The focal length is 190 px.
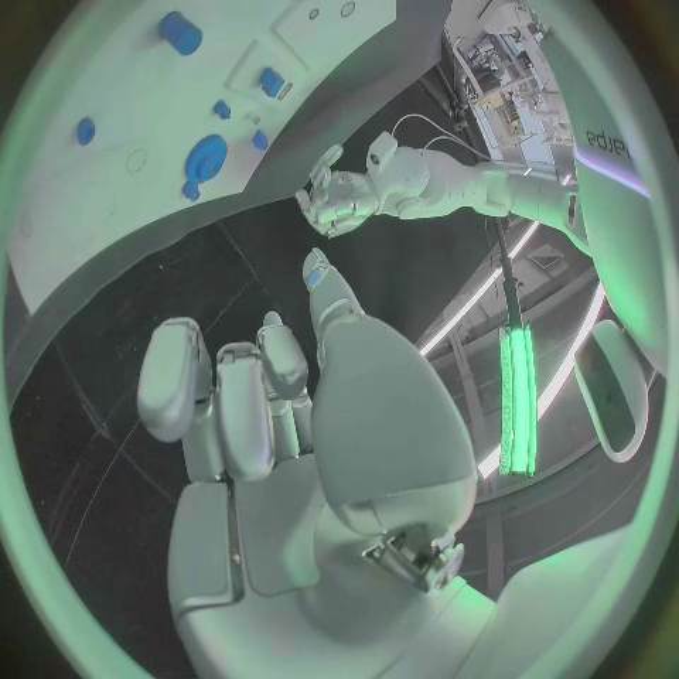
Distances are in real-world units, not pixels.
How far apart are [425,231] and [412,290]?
1.057 ft

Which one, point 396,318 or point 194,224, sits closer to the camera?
point 194,224

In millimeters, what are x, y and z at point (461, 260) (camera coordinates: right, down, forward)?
(923, -453, 1147)

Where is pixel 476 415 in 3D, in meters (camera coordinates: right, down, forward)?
(1.733, 0.739, 1.870)

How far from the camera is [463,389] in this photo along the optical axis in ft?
7.84

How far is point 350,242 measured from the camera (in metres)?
1.03

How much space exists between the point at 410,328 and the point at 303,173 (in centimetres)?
107.5

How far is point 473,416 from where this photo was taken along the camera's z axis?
74.26 inches

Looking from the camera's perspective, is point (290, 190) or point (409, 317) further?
point (409, 317)

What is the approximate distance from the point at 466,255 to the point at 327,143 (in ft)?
3.88

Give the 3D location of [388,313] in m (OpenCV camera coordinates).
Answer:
(0.364, -0.139, 1.231)

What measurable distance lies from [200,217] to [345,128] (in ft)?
1.52

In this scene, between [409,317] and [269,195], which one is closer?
[269,195]

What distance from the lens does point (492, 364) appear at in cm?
225.0

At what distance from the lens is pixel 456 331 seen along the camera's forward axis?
8.772 ft

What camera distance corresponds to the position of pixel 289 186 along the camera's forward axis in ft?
1.80

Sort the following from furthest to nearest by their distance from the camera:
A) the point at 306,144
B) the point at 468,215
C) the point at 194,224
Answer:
the point at 468,215 → the point at 306,144 → the point at 194,224

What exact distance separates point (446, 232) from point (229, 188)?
125.7 centimetres

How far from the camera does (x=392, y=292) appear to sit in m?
1.18

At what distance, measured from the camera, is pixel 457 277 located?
119.4 cm

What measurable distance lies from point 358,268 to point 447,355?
7.990 ft

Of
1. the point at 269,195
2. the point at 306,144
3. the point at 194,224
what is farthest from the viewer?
the point at 269,195

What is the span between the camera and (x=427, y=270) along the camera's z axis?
45.16 inches
